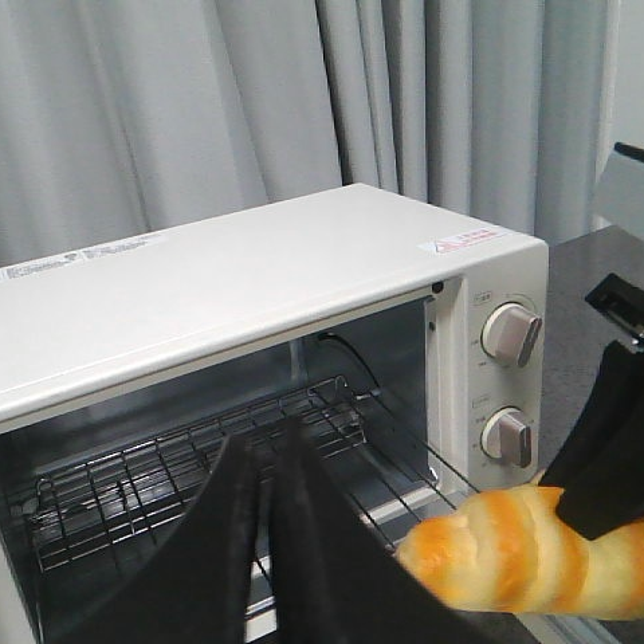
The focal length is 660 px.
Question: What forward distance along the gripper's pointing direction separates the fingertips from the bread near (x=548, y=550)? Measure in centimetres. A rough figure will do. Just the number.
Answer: 11

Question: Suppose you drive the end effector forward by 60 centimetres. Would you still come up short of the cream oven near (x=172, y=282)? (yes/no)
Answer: no

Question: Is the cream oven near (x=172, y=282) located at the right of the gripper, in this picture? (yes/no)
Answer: no

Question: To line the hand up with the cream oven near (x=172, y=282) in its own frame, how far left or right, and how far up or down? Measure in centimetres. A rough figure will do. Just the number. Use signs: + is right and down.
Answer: (-5, 6)

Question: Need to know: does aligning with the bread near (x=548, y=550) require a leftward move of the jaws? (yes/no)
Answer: no

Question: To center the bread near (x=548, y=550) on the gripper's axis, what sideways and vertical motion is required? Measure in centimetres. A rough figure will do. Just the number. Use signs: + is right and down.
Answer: (11, 11)

